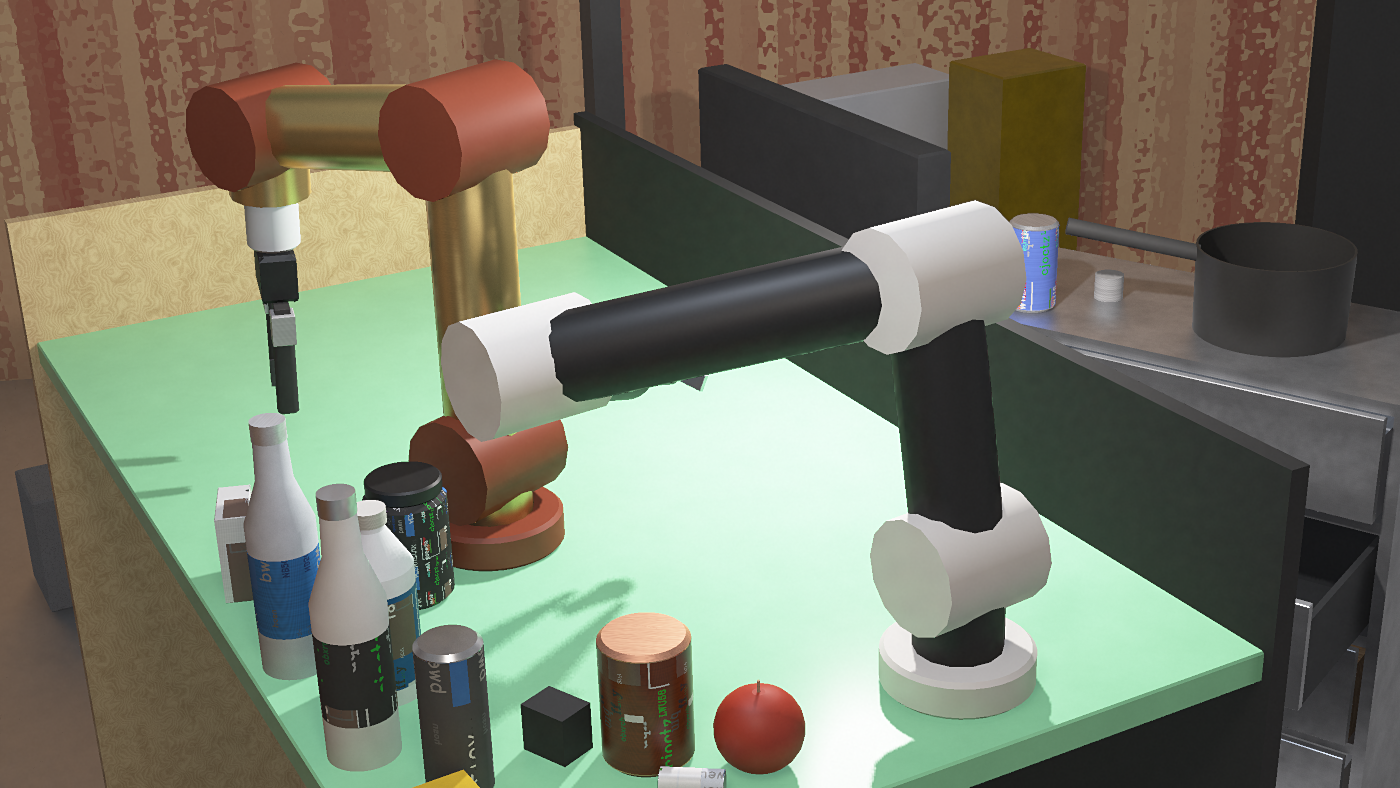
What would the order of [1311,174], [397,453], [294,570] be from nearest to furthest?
1. [294,570]
2. [397,453]
3. [1311,174]

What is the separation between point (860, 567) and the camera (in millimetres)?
1803

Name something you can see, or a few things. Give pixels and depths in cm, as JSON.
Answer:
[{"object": "can", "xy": [645, 693], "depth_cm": 146.1}, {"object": "block", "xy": [556, 726], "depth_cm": 150.2}]

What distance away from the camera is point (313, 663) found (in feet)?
5.40

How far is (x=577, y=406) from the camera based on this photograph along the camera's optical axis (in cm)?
156.7

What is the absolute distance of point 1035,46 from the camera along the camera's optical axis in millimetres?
4679

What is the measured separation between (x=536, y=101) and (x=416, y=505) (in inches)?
14.81

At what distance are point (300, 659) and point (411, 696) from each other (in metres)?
0.11

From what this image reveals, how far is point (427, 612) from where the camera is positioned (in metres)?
1.75

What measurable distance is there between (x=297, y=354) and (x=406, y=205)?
0.33m

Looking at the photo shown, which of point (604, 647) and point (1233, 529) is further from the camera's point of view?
point (1233, 529)

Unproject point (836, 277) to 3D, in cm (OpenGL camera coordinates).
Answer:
(10.6, 9.1, -149.0)

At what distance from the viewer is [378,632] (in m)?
1.48

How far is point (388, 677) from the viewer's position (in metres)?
1.50

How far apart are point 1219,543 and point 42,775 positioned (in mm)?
2115

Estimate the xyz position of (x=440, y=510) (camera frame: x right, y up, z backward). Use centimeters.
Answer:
(-23.4, -10.5, -172.7)

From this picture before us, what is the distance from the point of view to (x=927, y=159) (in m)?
2.85

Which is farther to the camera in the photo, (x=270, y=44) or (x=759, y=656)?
(x=270, y=44)
